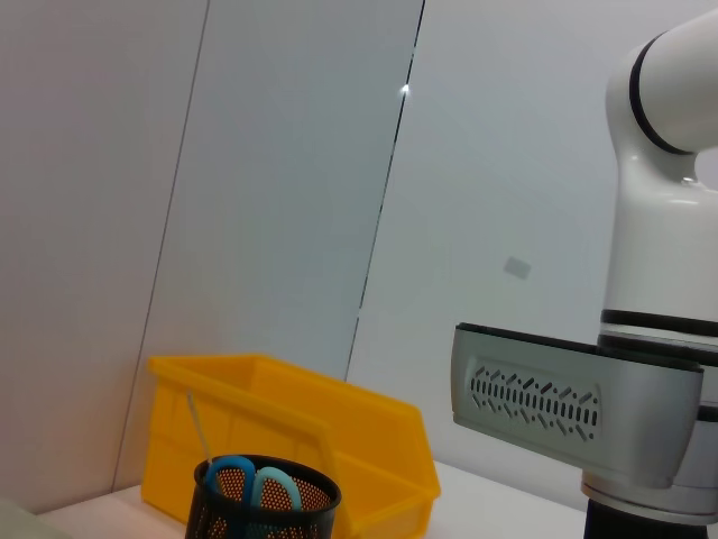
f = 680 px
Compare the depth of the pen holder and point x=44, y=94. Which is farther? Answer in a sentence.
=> Of the pen holder and point x=44, y=94, the more remote from the camera is point x=44, y=94.
